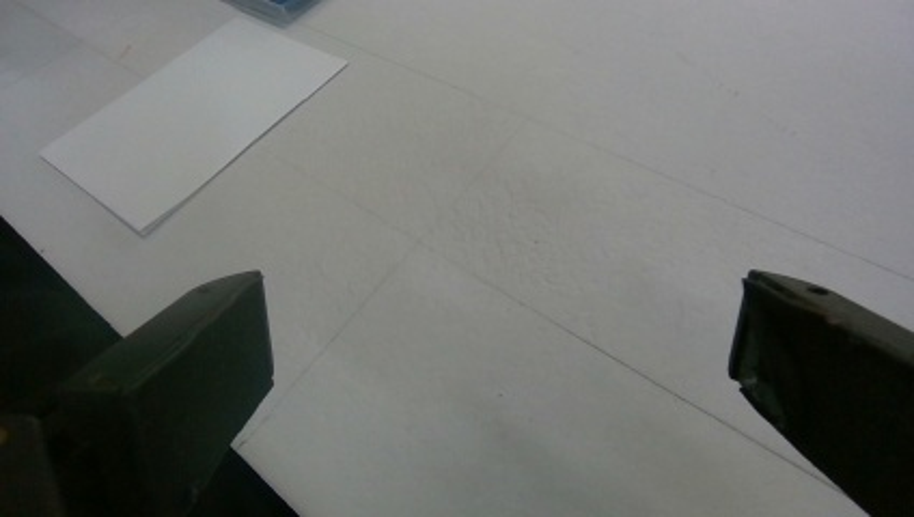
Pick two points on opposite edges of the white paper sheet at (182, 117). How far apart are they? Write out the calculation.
Real size ≈ 14.7 cm
Opposite edges: (91, 194), (281, 35)
Size in pixels = √((281 − 91)² + (194 − 35)²) = 248 px
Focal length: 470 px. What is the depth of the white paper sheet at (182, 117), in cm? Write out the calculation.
Depth = focal length × real size / size in pixels = 470 × 14.7 / 248 = 27.9 cm
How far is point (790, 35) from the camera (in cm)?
26.0
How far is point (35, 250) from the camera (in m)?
0.227
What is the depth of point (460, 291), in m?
0.196
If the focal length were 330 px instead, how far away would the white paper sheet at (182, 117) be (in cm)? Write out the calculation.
Depth = focal length × real size / size in pixels = 330 × 14.7 / 248 = 19.6 cm
